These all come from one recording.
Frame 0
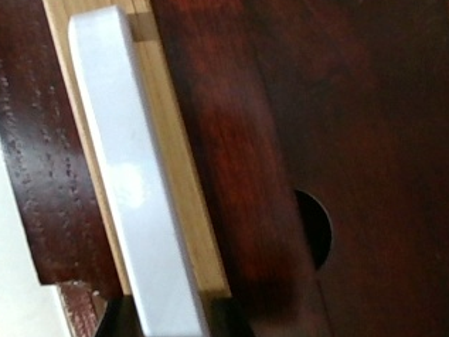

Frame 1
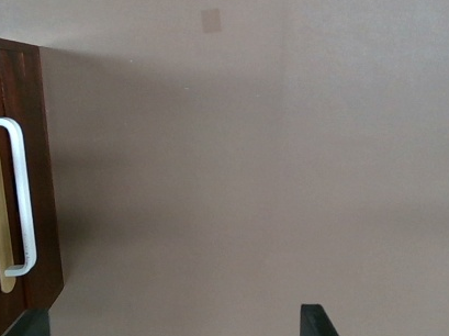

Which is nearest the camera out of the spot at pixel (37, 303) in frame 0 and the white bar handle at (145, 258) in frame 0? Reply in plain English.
It looks like the white bar handle at (145, 258) in frame 0 is nearer.
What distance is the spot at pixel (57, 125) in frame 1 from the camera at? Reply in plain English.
57.5 cm, roughly.
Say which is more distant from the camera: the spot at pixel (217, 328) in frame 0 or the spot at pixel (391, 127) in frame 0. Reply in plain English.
It would be the spot at pixel (391, 127) in frame 0.
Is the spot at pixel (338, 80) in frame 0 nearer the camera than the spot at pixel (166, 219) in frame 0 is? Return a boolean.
False
